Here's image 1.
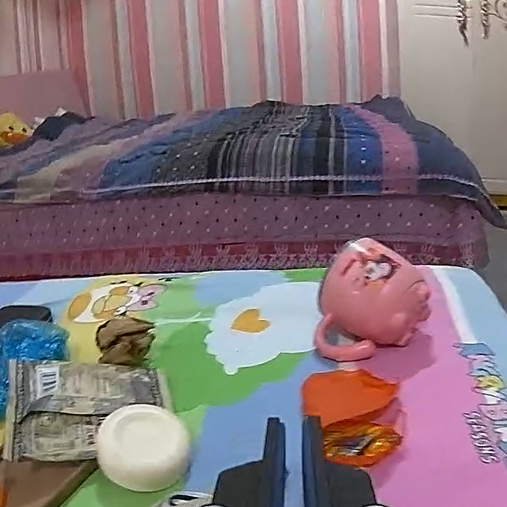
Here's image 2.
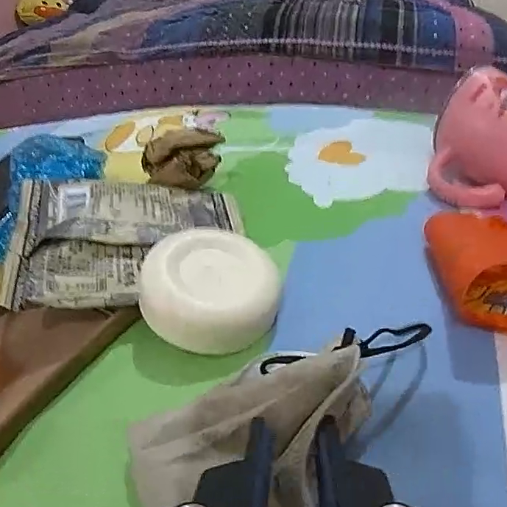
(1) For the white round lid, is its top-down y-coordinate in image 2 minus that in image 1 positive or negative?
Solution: negative
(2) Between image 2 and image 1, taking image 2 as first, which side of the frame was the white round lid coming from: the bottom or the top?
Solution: the top
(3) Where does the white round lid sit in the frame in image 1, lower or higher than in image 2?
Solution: lower
